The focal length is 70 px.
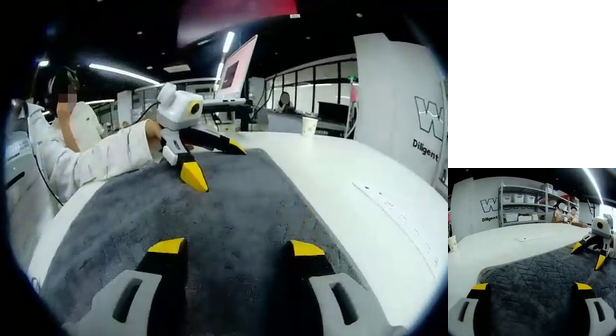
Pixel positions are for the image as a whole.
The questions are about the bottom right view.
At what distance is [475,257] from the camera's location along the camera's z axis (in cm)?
19.5

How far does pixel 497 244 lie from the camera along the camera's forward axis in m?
0.296

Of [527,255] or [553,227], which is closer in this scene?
[527,255]

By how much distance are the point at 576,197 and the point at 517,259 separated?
6.289 metres

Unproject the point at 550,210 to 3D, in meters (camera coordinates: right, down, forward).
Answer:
(0.822, -1.824, 2.856)

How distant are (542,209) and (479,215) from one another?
2.482 m

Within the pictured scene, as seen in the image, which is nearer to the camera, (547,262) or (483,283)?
(483,283)

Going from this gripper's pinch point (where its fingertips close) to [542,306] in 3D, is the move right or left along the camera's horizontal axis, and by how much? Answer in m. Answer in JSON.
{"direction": "right", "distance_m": 0.019}

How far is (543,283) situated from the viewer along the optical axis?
0.385 ft

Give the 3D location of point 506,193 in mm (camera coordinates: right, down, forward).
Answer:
(-865, -1966, 1783)

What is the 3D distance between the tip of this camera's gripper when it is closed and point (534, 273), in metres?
0.020

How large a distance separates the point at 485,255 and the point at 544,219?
2.744 metres

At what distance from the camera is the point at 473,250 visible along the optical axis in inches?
9.60

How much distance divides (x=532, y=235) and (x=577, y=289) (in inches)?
13.52

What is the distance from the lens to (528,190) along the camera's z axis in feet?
6.137

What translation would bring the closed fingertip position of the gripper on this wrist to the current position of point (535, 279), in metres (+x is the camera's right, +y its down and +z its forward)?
(0.010, -0.001, 0.001)

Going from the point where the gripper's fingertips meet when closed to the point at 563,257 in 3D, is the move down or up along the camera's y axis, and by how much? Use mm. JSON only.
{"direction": "up", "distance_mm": 35}

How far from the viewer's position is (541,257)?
0.636ft

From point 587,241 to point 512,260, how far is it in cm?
24.4

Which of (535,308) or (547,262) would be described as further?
(547,262)

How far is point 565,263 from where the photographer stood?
16.6 centimetres

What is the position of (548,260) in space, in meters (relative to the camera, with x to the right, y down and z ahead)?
(0.041, 0.022, 0.179)

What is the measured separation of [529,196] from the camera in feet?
5.774

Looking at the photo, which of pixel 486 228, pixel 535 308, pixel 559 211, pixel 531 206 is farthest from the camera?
pixel 531 206

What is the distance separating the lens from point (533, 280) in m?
0.125

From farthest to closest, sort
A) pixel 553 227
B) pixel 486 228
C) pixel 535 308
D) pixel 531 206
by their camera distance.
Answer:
pixel 531 206 → pixel 486 228 → pixel 553 227 → pixel 535 308

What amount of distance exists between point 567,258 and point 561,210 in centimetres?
163.3
